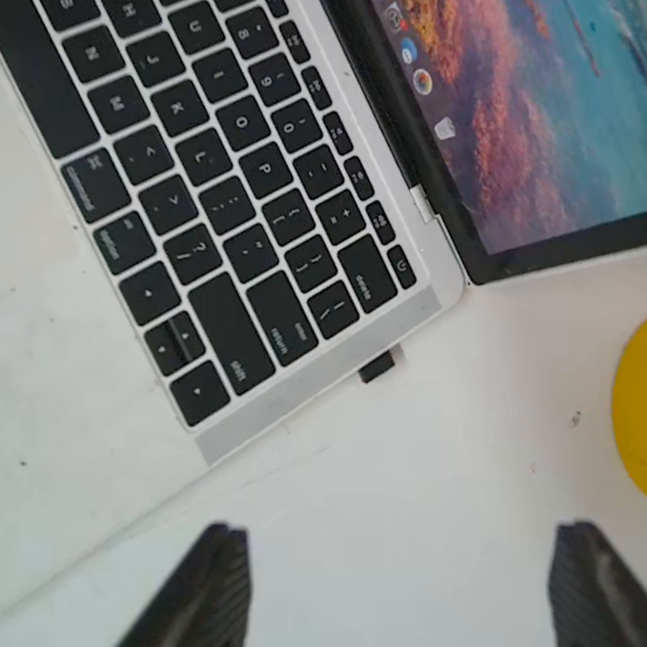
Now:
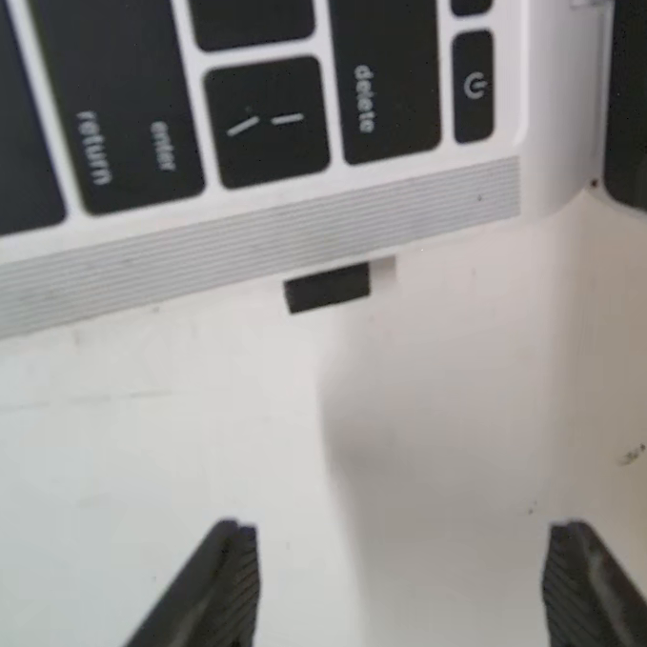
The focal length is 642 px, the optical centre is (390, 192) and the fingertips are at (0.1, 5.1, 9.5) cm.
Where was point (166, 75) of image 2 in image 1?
[294, 306]
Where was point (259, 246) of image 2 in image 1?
[345, 358]
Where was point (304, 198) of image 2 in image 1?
[355, 333]
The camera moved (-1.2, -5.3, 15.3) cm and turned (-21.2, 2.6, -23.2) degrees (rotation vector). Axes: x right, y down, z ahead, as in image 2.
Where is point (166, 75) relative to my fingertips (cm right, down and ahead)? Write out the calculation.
Match in image 1: (294, 306)
Lens distortion: small, but non-square pixels can throw off triangulation
Depth by eye ~ 8.7 cm
Right of the camera = (x - centre x) * depth / focal length = (166 - 390) * 8.7 / 642 = -3.0 cm
Down from the camera = (y - centre y) * depth / focal length = (75 - 192) * 8.7 / 642 = -1.6 cm
From the fingertips = (right, down, depth) - fingertips = (-3.0, -1.6, 8.7) - (0.1, 5.1, 9.5) = (-3.1, -6.7, -0.8) cm
Would the fingertips close on that exact spot? no
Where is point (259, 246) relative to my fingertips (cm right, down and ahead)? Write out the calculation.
Match in image 1: (345, 358)
Lens distortion: small, but non-square pixels can throw off triangulation
Depth by eye ~ 10.2 cm
Right of the camera = (x - centre x) * depth / focal length = (259 - 390) * 10.2 / 642 = -2.1 cm
Down from the camera = (y - centre y) * depth / focal length = (246 - 192) * 10.2 / 642 = 0.9 cm
From the fingertips = (right, down, depth) - fingertips = (-2.1, 0.9, 10.2) - (0.1, 5.1, 9.5) = (-2.2, -4.2, 0.7) cm
Would the fingertips close on that exact spot? no
